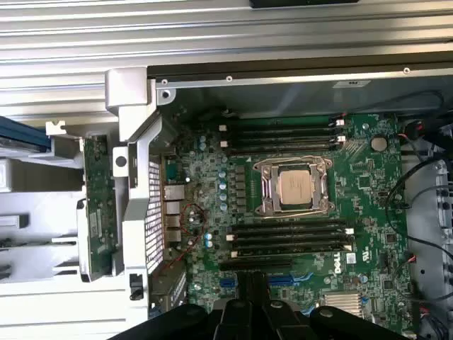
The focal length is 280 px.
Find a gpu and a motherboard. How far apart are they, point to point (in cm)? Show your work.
Gpu: pixel (95, 205), depth ≈ 31.2 cm
Motherboard: pixel (354, 178), depth ≈ 35.8 cm
Offset across the image ≈ 31.4 cm
Depth offset = 35.8 − 31.2 = 4.6 cm
Total distance = √(offset across the image² + depth offset²) = √(31.4² + 4.6²) = 31.7 cm
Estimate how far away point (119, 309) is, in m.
0.371
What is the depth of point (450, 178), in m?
0.356
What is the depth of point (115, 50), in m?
0.391
